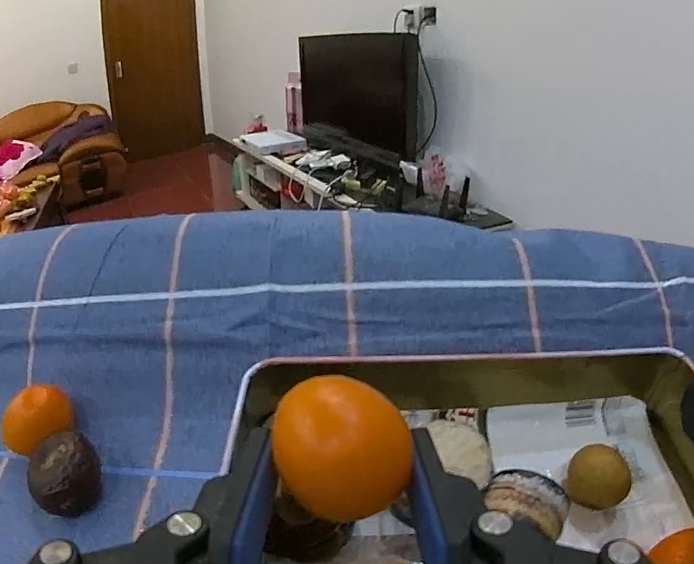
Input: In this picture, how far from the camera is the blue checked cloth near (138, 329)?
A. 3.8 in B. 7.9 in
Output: B.
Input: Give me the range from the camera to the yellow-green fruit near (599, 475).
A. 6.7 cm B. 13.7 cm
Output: B.
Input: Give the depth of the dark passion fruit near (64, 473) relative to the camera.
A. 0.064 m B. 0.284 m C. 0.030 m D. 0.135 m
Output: D.
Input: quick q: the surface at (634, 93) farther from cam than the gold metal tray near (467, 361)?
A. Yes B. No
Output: A.
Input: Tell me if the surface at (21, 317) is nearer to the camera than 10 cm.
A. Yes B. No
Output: B.
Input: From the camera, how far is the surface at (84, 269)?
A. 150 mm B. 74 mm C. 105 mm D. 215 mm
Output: D.
